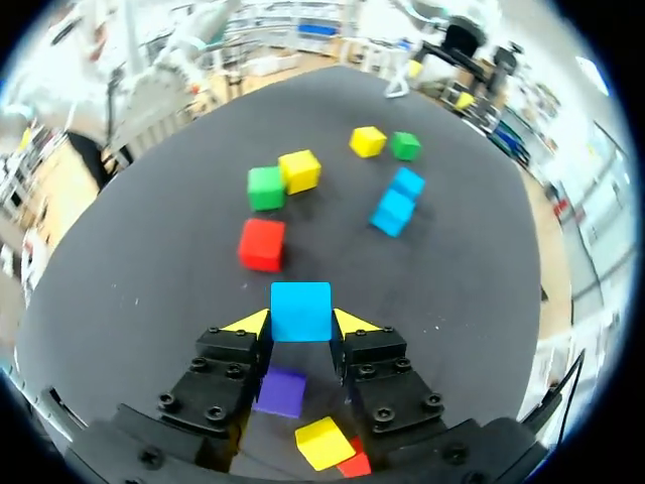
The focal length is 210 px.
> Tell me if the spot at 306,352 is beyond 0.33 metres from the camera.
No
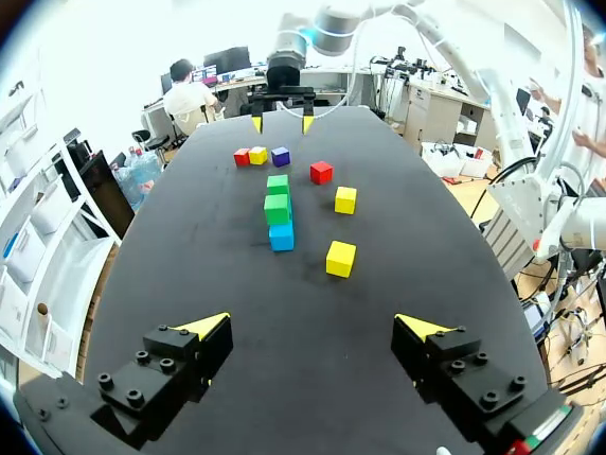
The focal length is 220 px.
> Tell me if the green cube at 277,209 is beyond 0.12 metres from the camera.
Yes
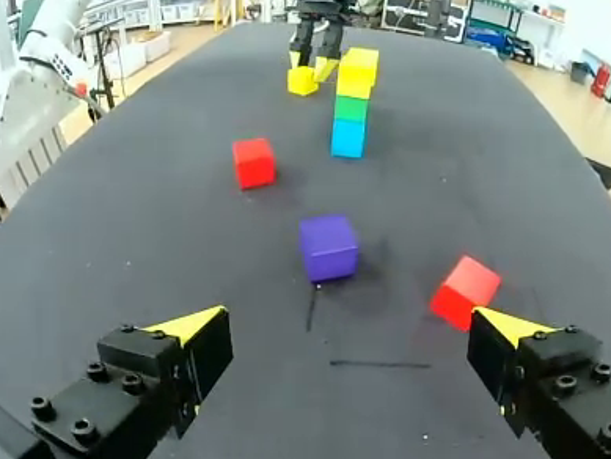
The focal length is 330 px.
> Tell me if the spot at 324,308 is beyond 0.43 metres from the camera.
No
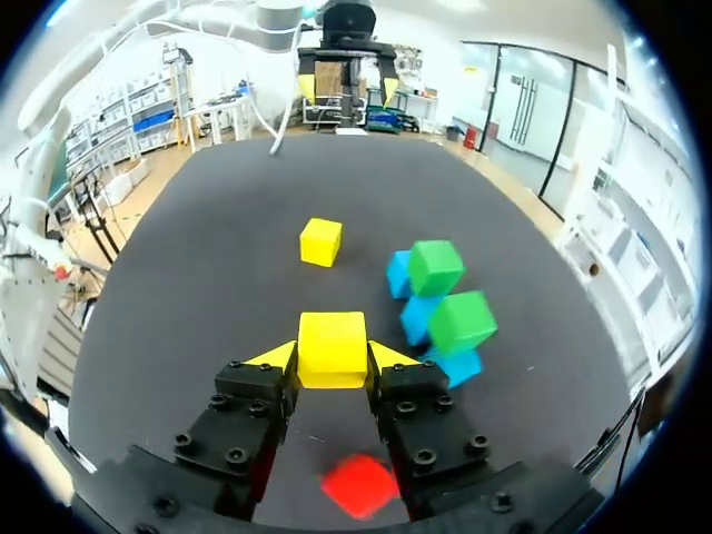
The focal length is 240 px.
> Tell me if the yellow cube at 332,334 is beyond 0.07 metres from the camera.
Yes
